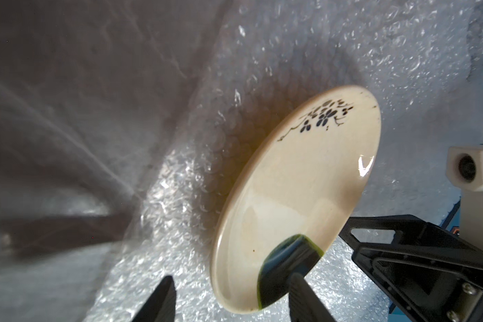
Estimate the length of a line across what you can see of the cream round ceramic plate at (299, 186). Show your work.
Real size ≈ 13.5 cm
Edge pixels: (224, 307), (362, 88)
Size in pixels = √((362 − 224)² + (307 − 88)²) = 259 px
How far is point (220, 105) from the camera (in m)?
0.10
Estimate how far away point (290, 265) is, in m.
0.18
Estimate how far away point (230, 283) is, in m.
0.13
